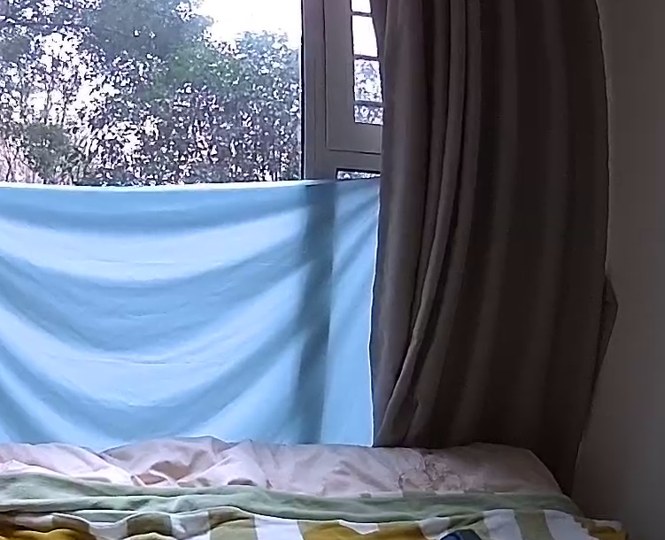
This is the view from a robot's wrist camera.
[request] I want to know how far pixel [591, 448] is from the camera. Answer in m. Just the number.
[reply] 1.175
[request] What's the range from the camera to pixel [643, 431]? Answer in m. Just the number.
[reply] 1.007
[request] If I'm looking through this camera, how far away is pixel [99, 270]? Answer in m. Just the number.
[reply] 1.172
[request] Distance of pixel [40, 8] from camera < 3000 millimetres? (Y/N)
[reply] Y
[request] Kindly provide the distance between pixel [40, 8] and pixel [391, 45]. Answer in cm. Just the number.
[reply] 83.2
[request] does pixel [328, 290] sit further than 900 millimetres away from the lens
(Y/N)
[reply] Y
